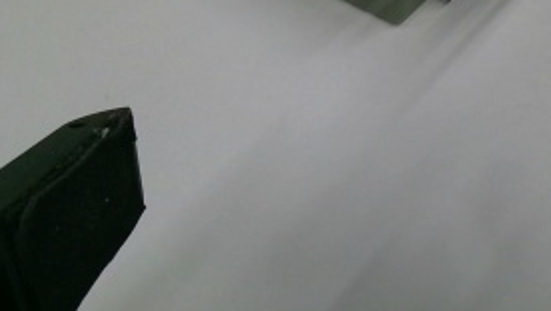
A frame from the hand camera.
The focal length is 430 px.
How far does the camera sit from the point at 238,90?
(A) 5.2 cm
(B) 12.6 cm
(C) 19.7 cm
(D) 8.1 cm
(C)
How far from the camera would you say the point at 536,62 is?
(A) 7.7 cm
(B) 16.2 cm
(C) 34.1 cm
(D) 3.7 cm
(B)
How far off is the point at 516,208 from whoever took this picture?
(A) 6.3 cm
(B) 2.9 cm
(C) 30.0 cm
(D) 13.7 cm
(D)
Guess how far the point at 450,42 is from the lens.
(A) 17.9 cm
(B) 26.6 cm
(A)
